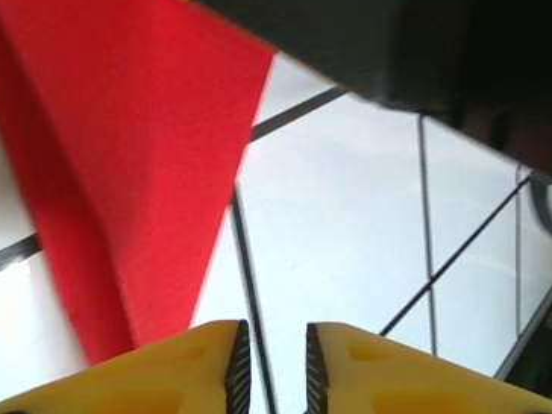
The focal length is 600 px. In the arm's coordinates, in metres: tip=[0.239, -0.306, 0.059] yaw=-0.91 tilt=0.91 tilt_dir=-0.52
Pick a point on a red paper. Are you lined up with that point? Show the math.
Red paper: pixel (137, 126)
Spot straight below the gripper: (92, 267)
Offset right in the image ≈ 0.012 m
Offset up in the image ≈ 0.029 m
Image right, in the arm's axes = (cos(yaw), sin(yaw)) = (cos(-0.91), sin(-0.91)) = (0.614, -0.790)
Image up, in the arm's axes = (-sin(yaw), cos(yaw)) = (0.790, 0.614)
Move = offset right × image right + offset up × image up = 0.012 × (0.614, -0.790) + 0.029 × (0.790, 0.614) = (0.030, 0.008) m
Goal = tip + move = (0.239, -0.306) + (0.030, 0.008) = (0.269, -0.298) m
Length of the move = √(0.030² + 0.008²) = 0.031 m
Lined up (within 0.02 m)? 0.031 ≥ 0.02, so no
